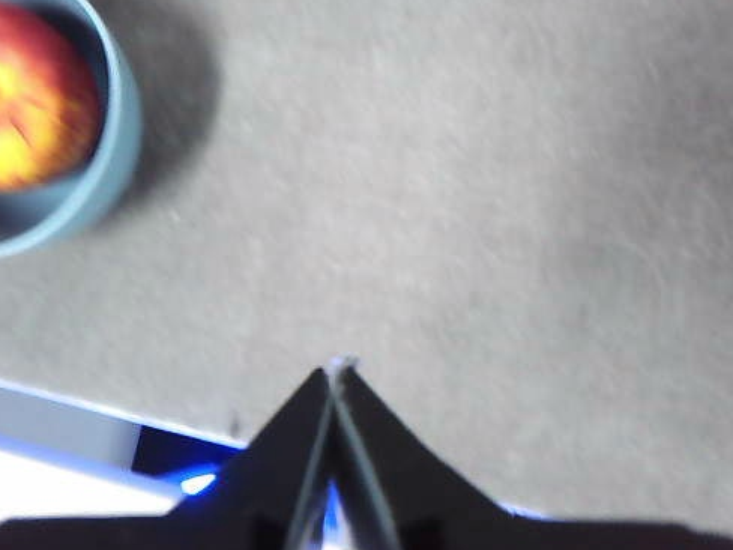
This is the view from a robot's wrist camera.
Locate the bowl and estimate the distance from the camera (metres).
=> [101, 188], 0.266 m
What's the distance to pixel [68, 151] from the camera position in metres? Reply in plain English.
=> The z-distance from the camera to pixel [68, 151] is 0.278 m.
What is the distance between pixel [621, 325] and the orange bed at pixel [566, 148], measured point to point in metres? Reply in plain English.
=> I can't tell, because I don't see any orange bed.
